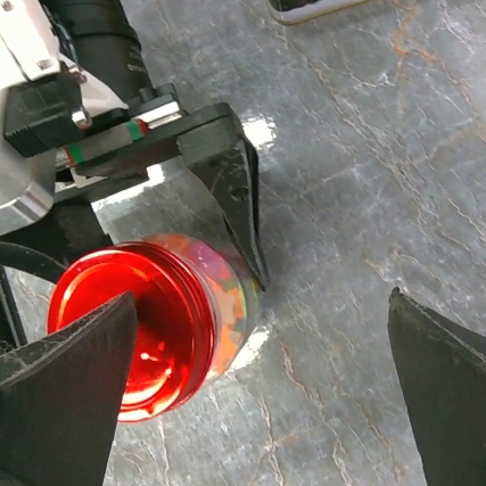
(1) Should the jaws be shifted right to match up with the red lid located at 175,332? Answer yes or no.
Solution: No.
